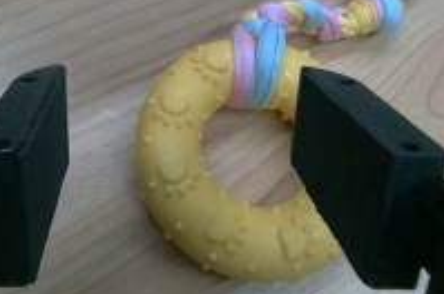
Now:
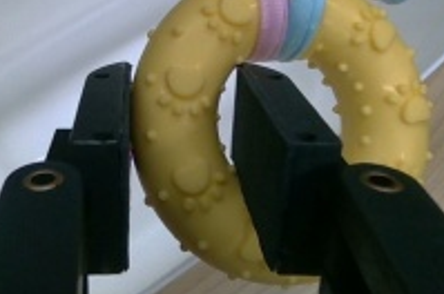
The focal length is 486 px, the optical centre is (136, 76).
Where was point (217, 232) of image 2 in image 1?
moved
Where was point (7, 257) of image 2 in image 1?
on the gripper
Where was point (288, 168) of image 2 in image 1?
on the gripper
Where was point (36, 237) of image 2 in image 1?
on the gripper
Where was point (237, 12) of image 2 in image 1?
moved
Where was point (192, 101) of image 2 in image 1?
moved
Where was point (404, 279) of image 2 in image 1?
on the gripper
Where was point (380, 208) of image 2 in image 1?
on the gripper
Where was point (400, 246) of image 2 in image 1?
on the gripper
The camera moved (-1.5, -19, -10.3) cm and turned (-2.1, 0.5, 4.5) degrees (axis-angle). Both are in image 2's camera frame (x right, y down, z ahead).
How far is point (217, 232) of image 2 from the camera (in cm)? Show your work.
Same point in image 1: it moved, so can't triangulate
Estimated depth ≈ 8.8 cm
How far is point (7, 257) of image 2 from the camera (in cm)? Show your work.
Same point in image 1: it moves with the camera, so can't triangulate
Estimated depth ≈ 5.6 cm
